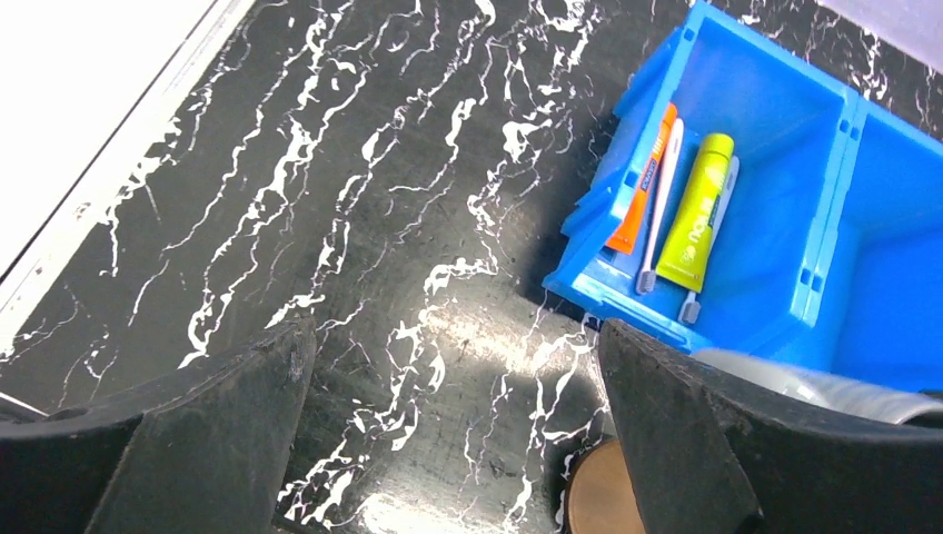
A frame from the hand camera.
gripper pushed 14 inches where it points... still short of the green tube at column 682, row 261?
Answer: no
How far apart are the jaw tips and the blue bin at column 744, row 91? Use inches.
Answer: 15.5 inches
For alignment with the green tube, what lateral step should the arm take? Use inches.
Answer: right by 7.7 inches
